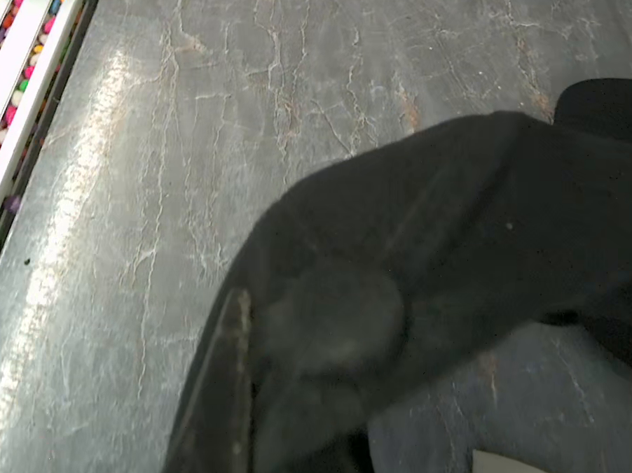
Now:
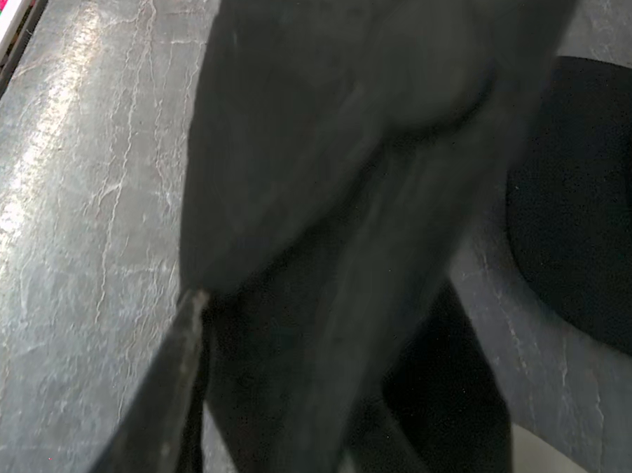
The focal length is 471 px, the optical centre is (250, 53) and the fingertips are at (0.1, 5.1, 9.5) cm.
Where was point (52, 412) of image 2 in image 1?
out of view
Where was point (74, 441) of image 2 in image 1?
out of view
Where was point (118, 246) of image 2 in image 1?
[155, 315]
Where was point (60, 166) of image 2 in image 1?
[94, 235]
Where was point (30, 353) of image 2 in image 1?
[75, 434]
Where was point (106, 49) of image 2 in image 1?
[132, 110]
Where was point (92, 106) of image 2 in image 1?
[121, 171]
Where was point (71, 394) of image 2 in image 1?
out of view
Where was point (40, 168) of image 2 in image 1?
[75, 238]
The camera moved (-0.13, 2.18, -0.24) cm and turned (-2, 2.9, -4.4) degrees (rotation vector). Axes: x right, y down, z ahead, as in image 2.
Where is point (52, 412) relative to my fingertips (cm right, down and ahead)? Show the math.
Same point in image 1: out of view, so can't triangulate
Estimated depth ≈ 24.7 cm
Right of the camera ≈ -10.4 cm
Down from the camera ≈ 17.6 cm
From the fingertips = (right, down, depth) - fingertips = (-10.4, 17.6, 24.7) - (0.1, 5.1, 9.5) = (-10.5, 12.5, 15.2) cm
Between the fingers? no
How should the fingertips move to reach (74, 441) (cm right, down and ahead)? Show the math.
Same point in image 1: out of view, so can't triangulate
Estimated depth ≈ 24.3 cm
Right of the camera ≈ -9.1 cm
Down from the camera ≈ 18.8 cm
From the fingertips = (right, down, depth) - fingertips = (-9.1, 18.8, 24.3) - (0.1, 5.1, 9.5) = (-9.2, 13.7, 14.8) cm
Between the fingers? no
